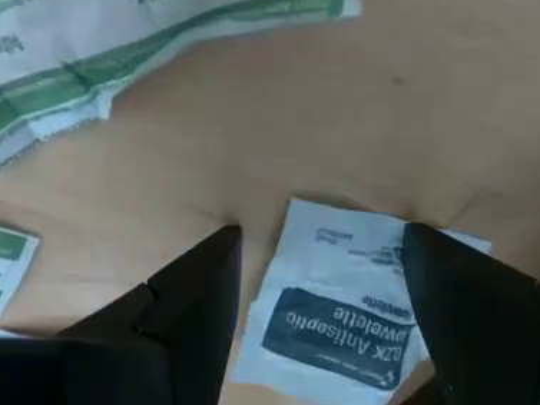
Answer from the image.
1. Q: Based on the wrist camera image, which vertical direction must the end effector shift to point directly at the white packet near [333, 344]?
Down
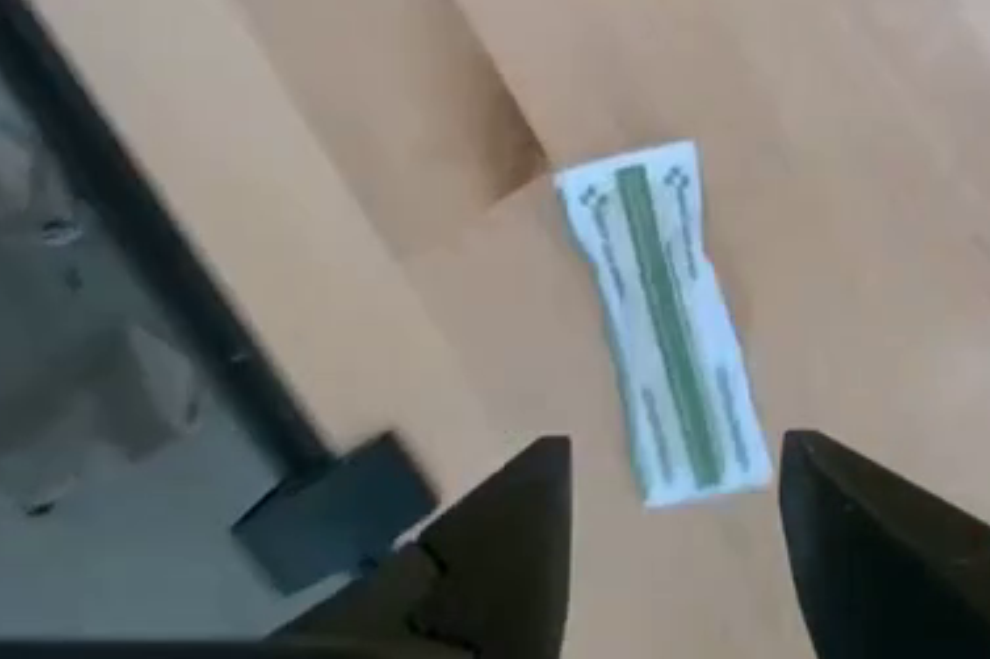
2. Q: Based on the wrist camera image, which vertical direction must the end effector shift to point directly at the white antiseptic packet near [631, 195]?
Up
